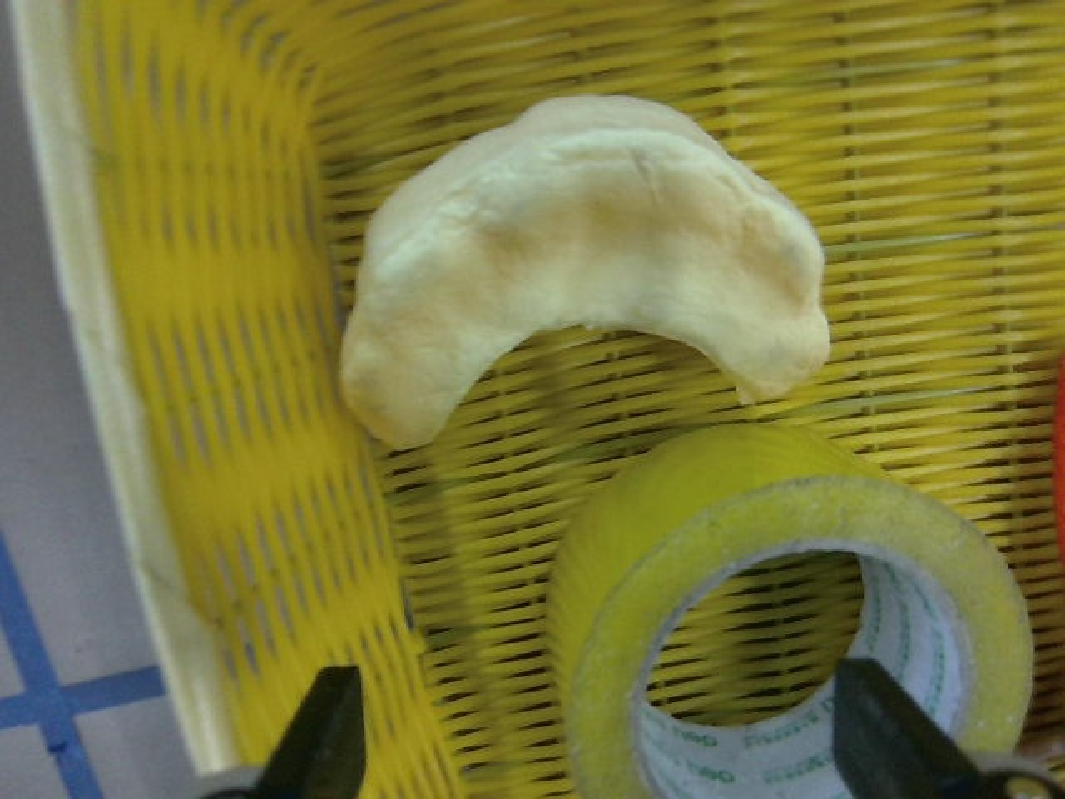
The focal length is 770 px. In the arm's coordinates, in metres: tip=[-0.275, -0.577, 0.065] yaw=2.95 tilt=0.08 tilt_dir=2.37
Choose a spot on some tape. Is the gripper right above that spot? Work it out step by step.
Tape: at (723, 500)
Going straight down, the gripper lands at: (585, 651)
Gap right in the picture ≈ 0.031 m
Gap up in the picture ≈ 0.034 m
Picture right, in the arm's axes = (cos(yaw), sin(yaw)) = (cos(2.95), sin(2.95)) = (-0.982, 0.190)
Picture up, in the arm's axes = (-sin(yaw), cos(yaw)) = (-0.190, -0.982)
Move = gap right × picture right + gap up × picture up = 0.031 × (-0.982, 0.190) + 0.034 × (-0.190, -0.982) = (-0.037, -0.027) m
Goal = tip + move = (-0.275, -0.577) + (-0.037, -0.027) = (-0.312, -0.604) m
Length of the move = √((-0.037)² + (-0.027)²) = 0.046 m
Lined up (within 0.02 m)? 0.046 ≥ 0.02, so no
